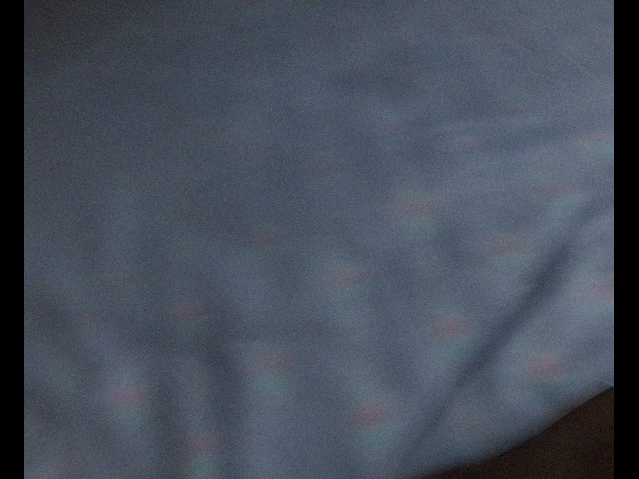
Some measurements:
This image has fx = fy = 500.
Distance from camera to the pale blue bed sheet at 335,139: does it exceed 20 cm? Yes
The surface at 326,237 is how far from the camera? 30.3 cm
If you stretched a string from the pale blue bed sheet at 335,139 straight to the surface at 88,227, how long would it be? 19.2 cm
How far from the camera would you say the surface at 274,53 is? 43.3 cm
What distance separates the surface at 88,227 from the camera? 35.1 cm
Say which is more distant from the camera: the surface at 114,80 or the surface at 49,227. The surface at 114,80
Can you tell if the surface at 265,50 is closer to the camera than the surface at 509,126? No
